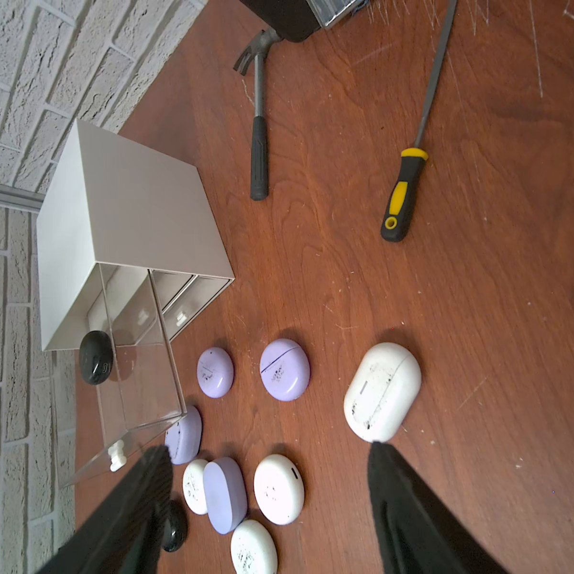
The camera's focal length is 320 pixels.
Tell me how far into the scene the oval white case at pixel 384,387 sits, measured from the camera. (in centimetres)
21 cm

